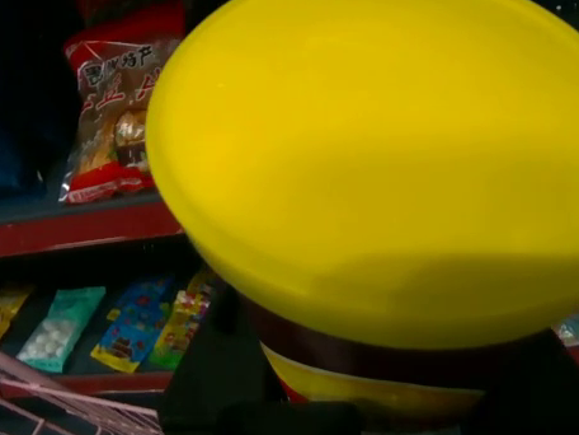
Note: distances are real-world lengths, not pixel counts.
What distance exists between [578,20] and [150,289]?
0.93 m

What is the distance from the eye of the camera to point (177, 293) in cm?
93.1

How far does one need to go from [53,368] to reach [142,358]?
0.718 feet

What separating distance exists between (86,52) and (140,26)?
83 millimetres

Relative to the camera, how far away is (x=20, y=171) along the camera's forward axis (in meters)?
0.64

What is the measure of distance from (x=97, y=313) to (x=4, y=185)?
45.3cm

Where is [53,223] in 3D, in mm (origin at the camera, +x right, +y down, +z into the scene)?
(-293, 8, 546)

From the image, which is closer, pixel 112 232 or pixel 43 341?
pixel 112 232

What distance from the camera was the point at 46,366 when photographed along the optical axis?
91.4cm

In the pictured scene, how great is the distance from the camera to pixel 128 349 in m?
0.86

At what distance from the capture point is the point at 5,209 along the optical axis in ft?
2.01

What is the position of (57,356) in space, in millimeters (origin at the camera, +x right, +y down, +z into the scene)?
(-486, 295, 912)

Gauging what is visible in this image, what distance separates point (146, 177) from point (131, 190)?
0.095 feet

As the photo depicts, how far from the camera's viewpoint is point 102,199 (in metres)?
0.54

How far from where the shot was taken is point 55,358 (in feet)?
2.99

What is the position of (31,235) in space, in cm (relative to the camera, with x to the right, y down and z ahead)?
(-32.9, 2.4, 55.9)

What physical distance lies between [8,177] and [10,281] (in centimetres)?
67.0

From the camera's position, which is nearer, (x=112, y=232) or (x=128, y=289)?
(x=112, y=232)

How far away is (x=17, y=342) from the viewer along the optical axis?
3.392ft

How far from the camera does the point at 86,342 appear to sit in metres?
0.94
